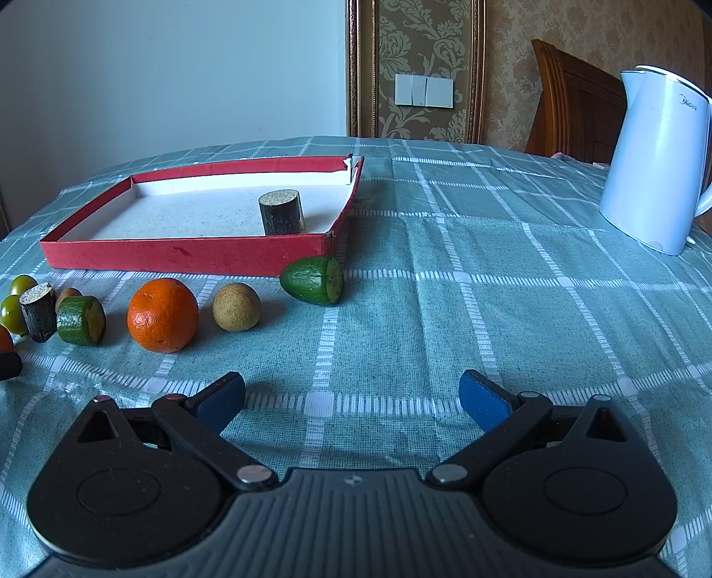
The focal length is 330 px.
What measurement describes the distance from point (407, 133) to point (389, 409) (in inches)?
34.37

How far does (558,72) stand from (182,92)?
115.8 cm

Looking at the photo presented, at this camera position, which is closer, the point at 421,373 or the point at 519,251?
the point at 421,373

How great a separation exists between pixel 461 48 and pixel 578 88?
0.483m

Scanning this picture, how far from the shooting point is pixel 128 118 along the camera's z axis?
69.2cm

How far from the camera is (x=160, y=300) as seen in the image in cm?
15.9

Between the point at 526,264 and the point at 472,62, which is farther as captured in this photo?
the point at 472,62

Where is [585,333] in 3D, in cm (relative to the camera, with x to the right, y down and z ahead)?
(15.6, 2.5, 18.2)

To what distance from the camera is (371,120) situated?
2.609 feet

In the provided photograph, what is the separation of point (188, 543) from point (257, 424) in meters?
0.108

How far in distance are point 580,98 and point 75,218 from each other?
1.371 m

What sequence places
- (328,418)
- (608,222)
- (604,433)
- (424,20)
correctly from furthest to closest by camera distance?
(424,20) > (608,222) > (328,418) > (604,433)

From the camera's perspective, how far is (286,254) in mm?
216

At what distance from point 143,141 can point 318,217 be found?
2.680ft

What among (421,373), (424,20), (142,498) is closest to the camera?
(142,498)

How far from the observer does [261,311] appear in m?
0.203

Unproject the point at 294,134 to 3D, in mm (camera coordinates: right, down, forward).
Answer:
(-166, -460, 855)

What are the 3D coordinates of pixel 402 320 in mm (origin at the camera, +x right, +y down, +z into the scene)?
(29, 14, 195)

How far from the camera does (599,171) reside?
1.936 feet

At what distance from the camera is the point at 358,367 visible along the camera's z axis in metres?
0.167

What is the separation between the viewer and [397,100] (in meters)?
0.778

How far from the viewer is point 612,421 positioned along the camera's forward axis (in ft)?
0.211

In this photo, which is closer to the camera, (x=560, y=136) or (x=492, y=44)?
(x=492, y=44)
